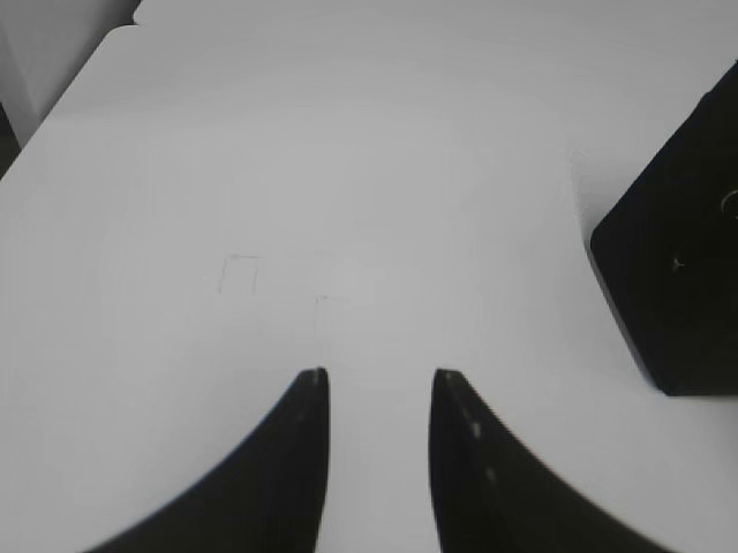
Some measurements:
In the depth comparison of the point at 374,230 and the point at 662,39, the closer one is the point at 374,230.
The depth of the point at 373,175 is 53.1 cm.
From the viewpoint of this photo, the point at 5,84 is 48.5 cm away.
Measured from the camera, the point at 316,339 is 41.0 cm away.
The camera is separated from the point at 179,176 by 50.6 cm.
